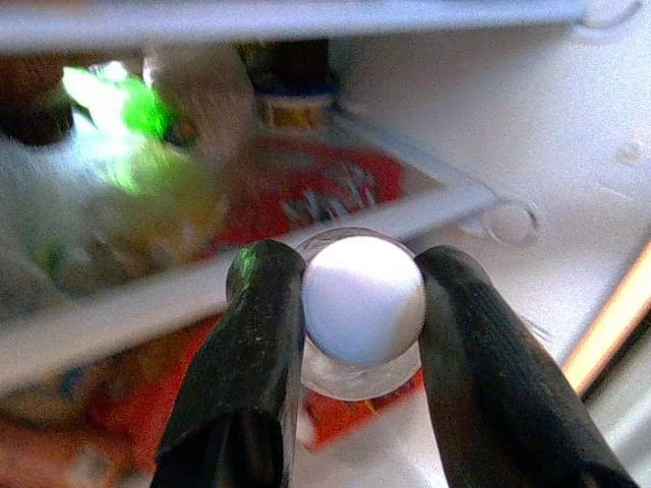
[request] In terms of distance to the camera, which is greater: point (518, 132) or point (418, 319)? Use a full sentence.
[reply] Ranking point (518, 132) and point (418, 319) by depth, the farther comes out as point (518, 132).
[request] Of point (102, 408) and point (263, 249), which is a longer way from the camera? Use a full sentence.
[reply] From the camera's viewpoint, the farther of point (102, 408) and point (263, 249) is point (102, 408).
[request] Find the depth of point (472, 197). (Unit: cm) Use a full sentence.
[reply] Point (472, 197) lies at roughly 36.8 cm from the camera.
